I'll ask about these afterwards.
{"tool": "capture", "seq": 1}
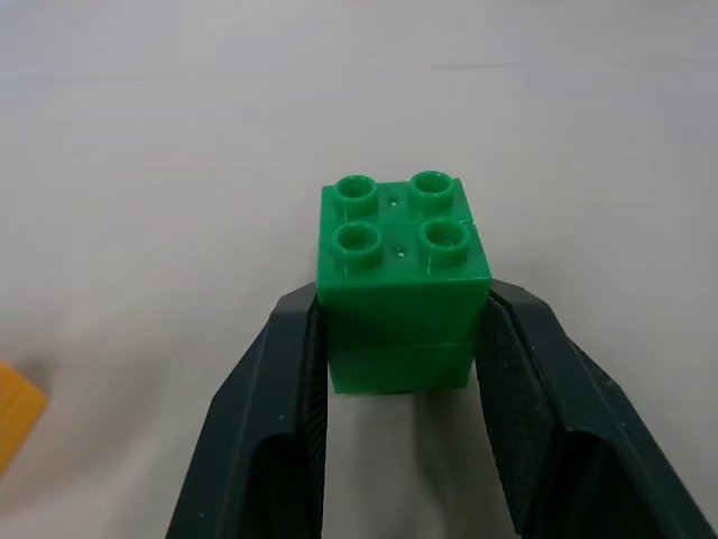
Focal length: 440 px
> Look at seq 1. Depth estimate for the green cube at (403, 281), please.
Roughly 7.9 cm
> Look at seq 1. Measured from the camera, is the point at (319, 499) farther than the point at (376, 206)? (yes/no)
No
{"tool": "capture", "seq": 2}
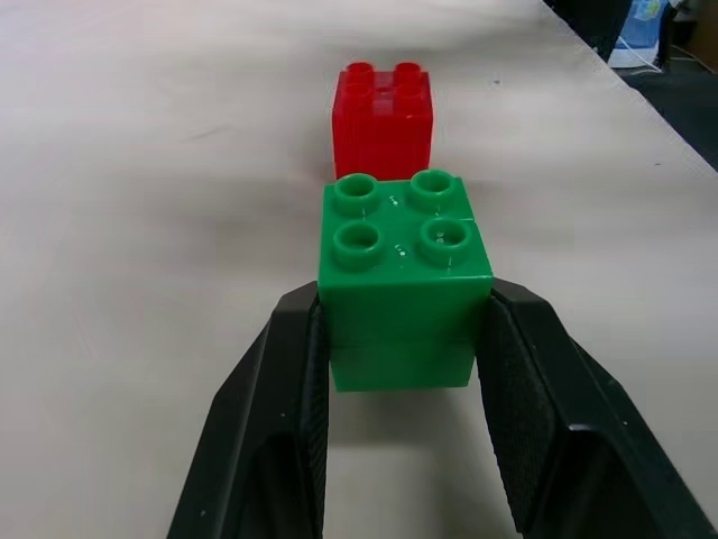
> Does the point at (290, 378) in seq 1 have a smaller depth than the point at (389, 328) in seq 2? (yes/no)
Yes
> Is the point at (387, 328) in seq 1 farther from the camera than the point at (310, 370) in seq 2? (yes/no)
Yes
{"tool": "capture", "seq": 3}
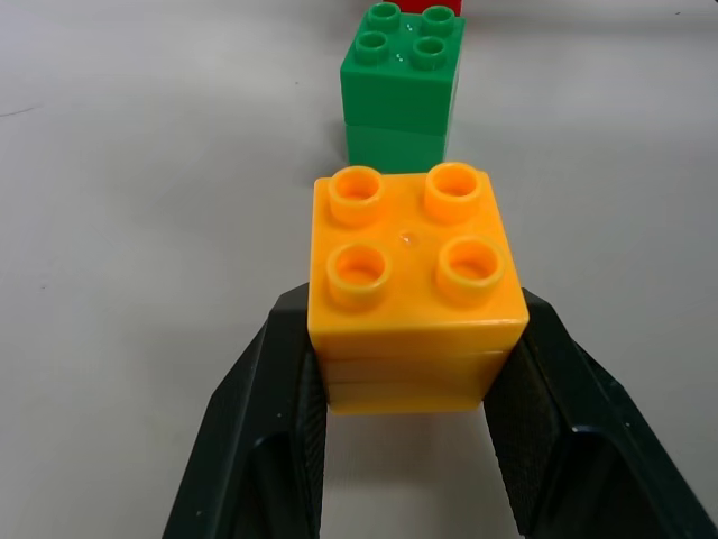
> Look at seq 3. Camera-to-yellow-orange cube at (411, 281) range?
Roughly 7.0 cm
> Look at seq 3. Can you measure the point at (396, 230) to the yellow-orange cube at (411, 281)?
Roughly 1.1 cm
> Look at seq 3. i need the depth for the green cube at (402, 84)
Roughly 11.9 cm
